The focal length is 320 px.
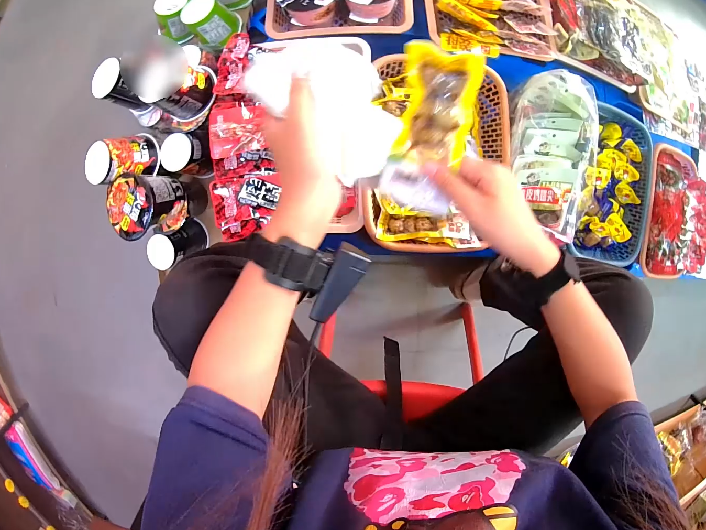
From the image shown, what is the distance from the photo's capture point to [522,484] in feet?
0.59

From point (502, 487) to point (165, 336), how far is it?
326 millimetres

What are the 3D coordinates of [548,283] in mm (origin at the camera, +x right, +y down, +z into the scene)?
(170, 14, 243)

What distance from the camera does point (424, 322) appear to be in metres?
0.82

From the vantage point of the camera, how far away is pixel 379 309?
80.9 cm

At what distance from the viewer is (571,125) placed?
44.1cm

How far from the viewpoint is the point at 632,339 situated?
10.40 inches

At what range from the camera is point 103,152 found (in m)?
0.35

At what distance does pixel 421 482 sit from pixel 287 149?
11.28 inches

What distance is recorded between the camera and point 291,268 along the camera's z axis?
239 mm

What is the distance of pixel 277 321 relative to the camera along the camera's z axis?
256 mm

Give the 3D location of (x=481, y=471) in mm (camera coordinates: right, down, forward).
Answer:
(107, 173, 215)

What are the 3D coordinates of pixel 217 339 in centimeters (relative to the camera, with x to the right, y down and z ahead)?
(-11.0, 5.9, 24.0)

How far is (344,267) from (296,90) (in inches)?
5.95

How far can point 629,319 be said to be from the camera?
26.2 cm
